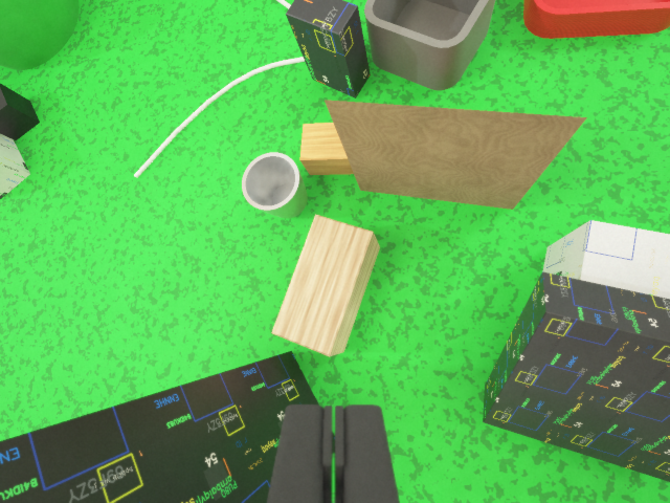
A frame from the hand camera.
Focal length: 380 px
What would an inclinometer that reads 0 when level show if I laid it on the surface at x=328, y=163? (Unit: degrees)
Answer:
about 89°
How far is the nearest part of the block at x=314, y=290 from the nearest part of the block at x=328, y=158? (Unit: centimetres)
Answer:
about 5.9 cm
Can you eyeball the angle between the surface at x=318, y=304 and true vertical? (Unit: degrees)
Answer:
about 90°
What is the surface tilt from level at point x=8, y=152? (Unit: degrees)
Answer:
about 90°
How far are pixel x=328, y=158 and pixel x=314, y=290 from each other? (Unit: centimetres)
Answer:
about 12.4 cm
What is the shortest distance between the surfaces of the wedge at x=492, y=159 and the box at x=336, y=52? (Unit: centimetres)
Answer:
about 2.4 cm
